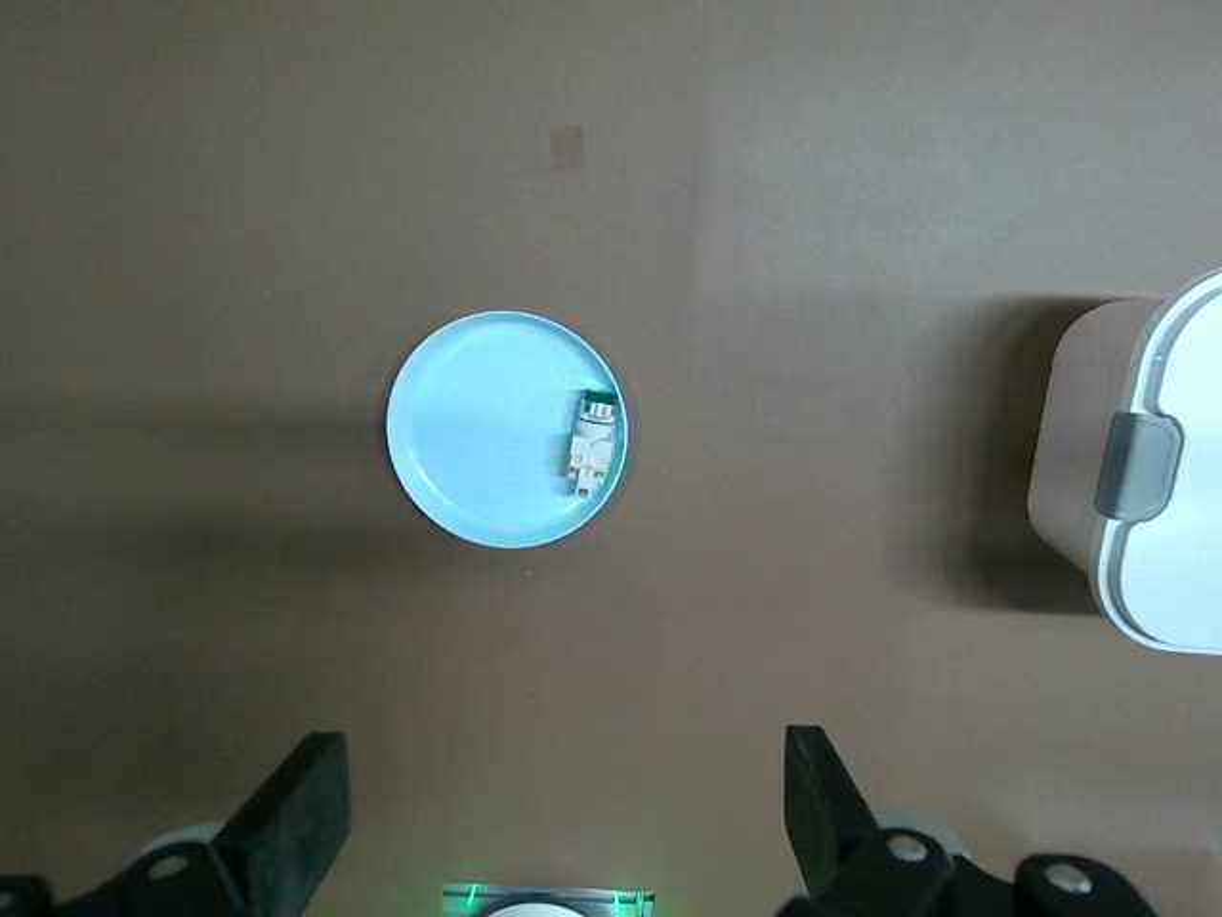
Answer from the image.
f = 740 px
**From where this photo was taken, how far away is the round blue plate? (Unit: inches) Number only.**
22.8

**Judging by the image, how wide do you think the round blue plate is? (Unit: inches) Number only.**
7.3

